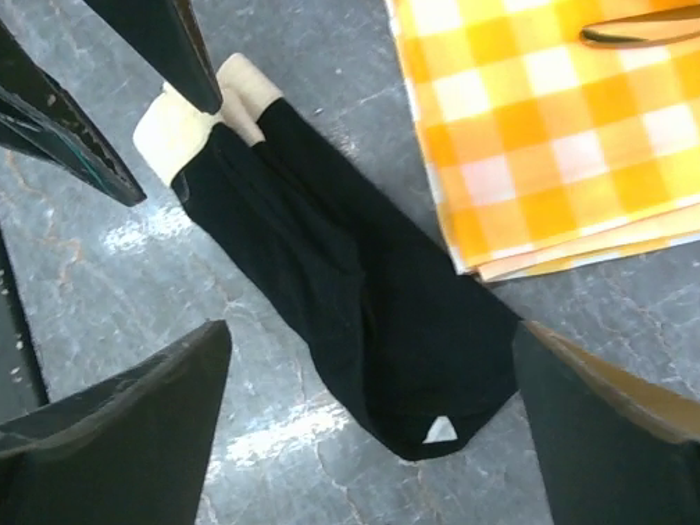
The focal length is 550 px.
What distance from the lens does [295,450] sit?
0.981 feet

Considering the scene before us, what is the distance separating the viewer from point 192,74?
19.9 cm

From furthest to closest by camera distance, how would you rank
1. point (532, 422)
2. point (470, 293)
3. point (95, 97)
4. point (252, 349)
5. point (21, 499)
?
point (95, 97), point (252, 349), point (470, 293), point (532, 422), point (21, 499)

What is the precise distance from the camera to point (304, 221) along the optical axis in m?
0.289

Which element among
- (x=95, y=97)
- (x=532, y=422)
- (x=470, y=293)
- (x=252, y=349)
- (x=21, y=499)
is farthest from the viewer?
(x=95, y=97)

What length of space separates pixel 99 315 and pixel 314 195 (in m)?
0.142

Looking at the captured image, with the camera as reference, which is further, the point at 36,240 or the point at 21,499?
the point at 36,240

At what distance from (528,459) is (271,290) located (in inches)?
6.46

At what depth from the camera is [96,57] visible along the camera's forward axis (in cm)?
33.0

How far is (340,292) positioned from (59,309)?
0.167 m

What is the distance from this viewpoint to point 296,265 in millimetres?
289

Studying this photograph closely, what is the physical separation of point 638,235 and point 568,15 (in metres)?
0.129

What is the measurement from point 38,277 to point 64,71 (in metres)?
0.123

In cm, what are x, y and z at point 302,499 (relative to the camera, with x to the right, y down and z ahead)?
(-2.6, 12.9, 29.7)

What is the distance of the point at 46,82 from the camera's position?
5.86 inches

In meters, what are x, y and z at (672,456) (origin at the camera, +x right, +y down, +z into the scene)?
(0.043, 0.026, 0.070)

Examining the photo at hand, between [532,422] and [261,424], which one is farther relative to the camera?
[261,424]

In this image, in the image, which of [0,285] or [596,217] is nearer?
[596,217]

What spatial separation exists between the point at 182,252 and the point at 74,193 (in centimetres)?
7.5

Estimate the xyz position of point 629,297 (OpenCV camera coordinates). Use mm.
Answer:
(152, 19, 286)

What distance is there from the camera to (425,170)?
0.995 feet

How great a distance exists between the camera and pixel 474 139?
29.4cm

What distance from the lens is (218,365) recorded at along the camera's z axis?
0.142m
